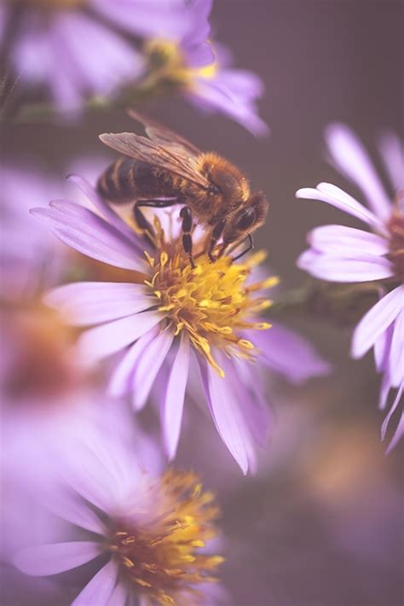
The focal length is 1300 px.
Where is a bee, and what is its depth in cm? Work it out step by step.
Location: (182, 185)
Endpoints: (101, 139), (259, 226)
Apparent size = √((259 - 101)² + (226 - 139)²) = 180 px
True size ≈ 1.3 cm
Depth = focal length · true size / apparent size = 1300 · 1.3 / 180 = 9.4 cm
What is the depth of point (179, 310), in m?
0.094
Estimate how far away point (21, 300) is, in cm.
11.4
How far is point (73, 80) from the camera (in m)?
0.122
